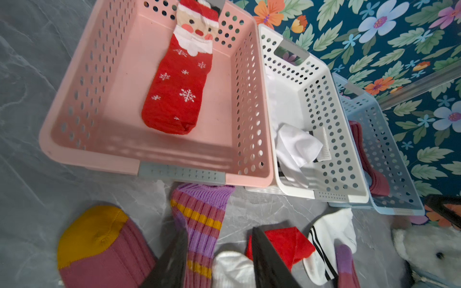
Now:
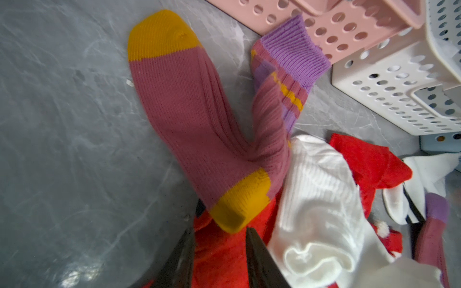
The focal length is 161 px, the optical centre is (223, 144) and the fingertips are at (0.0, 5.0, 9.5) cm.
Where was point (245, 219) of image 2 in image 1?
out of view
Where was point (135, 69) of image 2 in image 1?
[65, 273]
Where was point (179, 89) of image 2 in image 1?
[105, 275]
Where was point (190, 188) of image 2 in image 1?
out of view
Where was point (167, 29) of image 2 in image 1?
[90, 236]
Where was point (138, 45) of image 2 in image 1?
[66, 253]
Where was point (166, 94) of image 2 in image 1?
[94, 284]
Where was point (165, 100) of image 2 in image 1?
out of view
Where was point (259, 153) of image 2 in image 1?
out of view
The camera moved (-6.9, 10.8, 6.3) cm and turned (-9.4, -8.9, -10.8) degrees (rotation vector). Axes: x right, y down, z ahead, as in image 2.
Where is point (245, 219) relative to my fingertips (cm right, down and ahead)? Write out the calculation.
In image 1: out of view, so can't triangulate
Estimated depth ≈ 9.4 cm
Right of the camera ≈ 1.3 cm
Down from the camera ≈ 4.1 cm
From the fingertips = (right, down, depth) - fingertips = (1.3, 4.1, 9.4) - (0.0, 5.0, 9.5) = (1.3, -0.9, -0.1) cm
Would closing now pinch that exact spot? yes
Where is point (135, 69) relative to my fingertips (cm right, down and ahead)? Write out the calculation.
In image 1: (65, 273)
Lens distortion: small, but non-square pixels can throw off triangulation
Estimated depth ≈ 11.6 cm
Right of the camera ≈ -6.3 cm
Down from the camera ≈ -5.1 cm
From the fingertips = (right, down, depth) - fingertips = (-6.3, -5.1, 11.6) - (0.0, 5.0, 9.5) = (-6.3, -10.1, 2.1) cm
Would closing now pinch that exact spot? no
